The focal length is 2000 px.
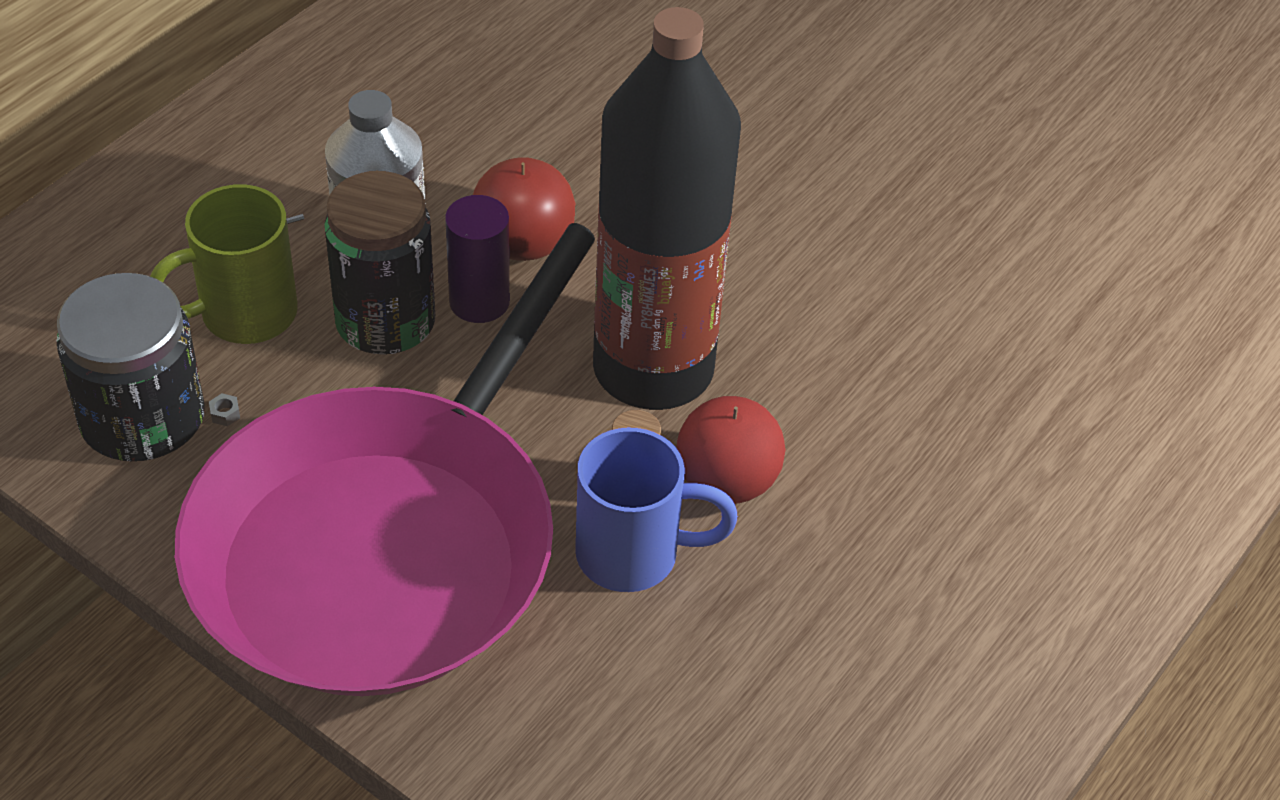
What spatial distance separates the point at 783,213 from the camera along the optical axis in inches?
60.65

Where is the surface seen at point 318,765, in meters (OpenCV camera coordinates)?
(-0.324, 0.368, 2.008)

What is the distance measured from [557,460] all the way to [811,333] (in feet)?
0.72

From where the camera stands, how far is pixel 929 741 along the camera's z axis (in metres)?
1.25

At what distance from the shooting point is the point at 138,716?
203.5 cm

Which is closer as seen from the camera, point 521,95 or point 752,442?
point 752,442

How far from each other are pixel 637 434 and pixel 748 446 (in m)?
0.08

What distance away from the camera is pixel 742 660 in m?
1.28

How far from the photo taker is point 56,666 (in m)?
2.07

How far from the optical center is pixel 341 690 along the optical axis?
1.20 m

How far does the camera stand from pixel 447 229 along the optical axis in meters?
1.40

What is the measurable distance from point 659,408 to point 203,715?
2.767 feet

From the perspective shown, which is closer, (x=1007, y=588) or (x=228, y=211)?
(x=1007, y=588)

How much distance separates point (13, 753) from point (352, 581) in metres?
0.86

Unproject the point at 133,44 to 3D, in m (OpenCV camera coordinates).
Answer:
(-0.439, -0.308, 1.730)

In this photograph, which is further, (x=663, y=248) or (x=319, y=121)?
(x=319, y=121)

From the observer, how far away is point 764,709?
4.116ft
